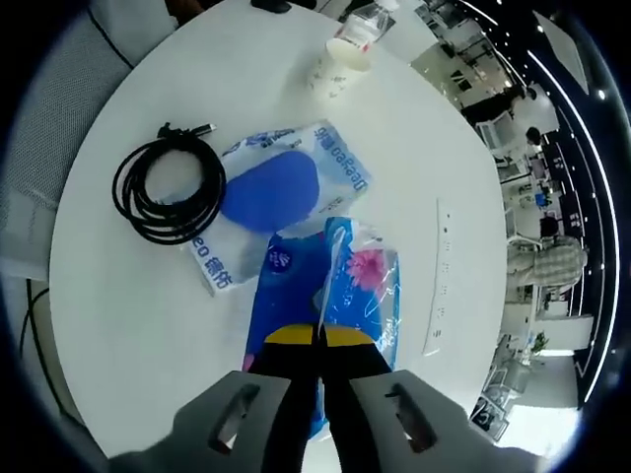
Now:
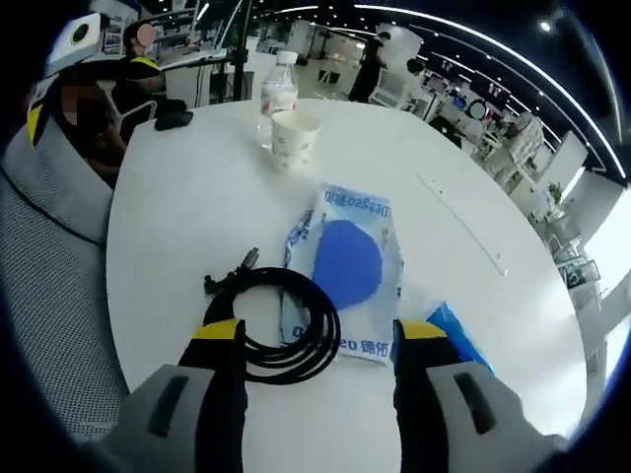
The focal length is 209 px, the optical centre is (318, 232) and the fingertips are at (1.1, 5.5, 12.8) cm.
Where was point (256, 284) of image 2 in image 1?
[192, 152]
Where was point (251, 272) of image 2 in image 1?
[195, 140]
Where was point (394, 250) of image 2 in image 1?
[332, 223]
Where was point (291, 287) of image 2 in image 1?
[205, 168]
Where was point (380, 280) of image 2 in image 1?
[285, 229]
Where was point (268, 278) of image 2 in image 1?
[200, 153]
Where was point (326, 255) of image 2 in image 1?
[264, 172]
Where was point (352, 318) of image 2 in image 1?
[228, 236]
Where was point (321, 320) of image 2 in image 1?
[199, 208]
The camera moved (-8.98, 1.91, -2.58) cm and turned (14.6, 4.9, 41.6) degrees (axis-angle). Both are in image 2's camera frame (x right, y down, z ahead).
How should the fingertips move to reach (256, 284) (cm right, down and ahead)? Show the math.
Same point in image 1: (192, 152)
Lens distortion: too large to triangulate
Depth ≈ 18.0 cm
Right of the camera ≈ -5.6 cm
Down from the camera ≈ 4.7 cm
From the fingertips = (right, down, depth) - fingertips = (-5.6, 4.7, 18.0) - (1.1, 5.5, 12.8) = (-6.7, -0.8, 5.2) cm
Would closing now pinch that exact spot? no
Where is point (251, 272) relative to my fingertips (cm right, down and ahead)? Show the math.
Same point in image 1: (195, 140)
Lens distortion: too large to triangulate
Depth ≈ 18.1 cm
Right of the camera ≈ -6.1 cm
Down from the camera ≈ 3.6 cm
From the fingertips = (right, down, depth) - fingertips = (-6.1, 3.6, 18.1) - (1.1, 5.5, 12.8) = (-7.2, -1.9, 5.3) cm
Would closing now pinch that exact spot? no
